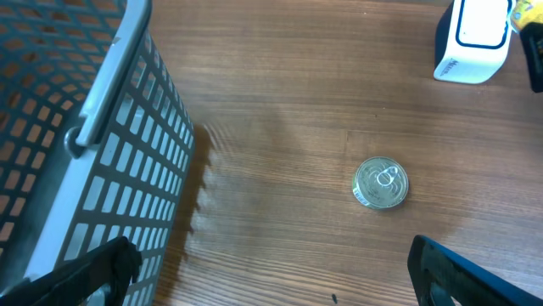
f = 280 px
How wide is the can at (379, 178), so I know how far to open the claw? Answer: I'd estimate 8.0 cm.
